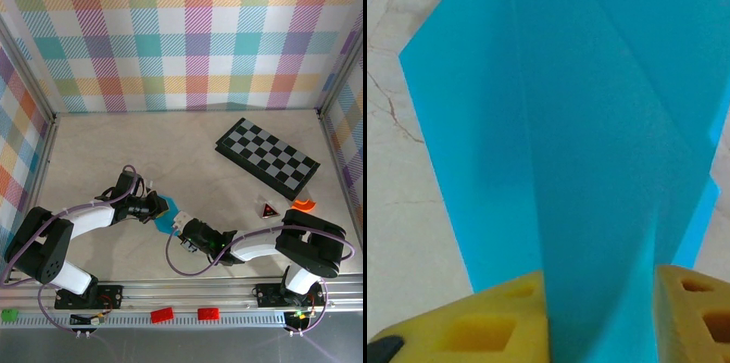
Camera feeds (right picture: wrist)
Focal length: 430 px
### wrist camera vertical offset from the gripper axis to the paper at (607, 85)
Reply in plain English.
Jog 42 mm up.

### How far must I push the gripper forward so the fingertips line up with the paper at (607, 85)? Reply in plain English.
Around 14 mm forward.

